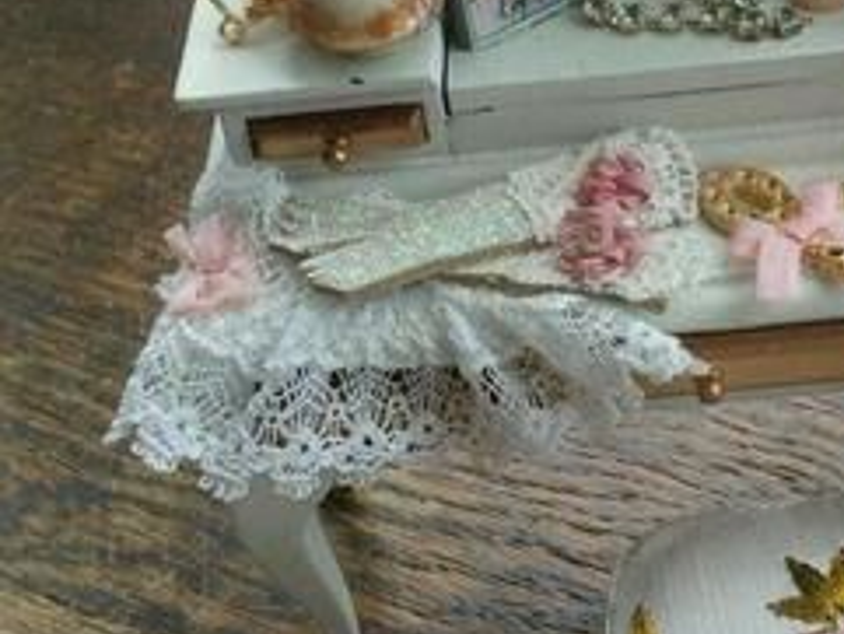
The lace doily located at (376,373) lies at roughly 273 millimeters from the camera.
